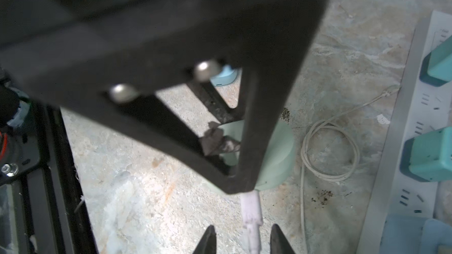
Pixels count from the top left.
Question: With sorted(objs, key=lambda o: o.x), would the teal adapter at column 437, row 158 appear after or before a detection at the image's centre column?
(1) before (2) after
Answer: 2

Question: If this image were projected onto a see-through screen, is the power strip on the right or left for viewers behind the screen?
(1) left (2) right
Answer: 1

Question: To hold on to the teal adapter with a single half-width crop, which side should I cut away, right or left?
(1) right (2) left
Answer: 2

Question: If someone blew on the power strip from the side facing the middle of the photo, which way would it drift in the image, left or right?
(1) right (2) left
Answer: 1

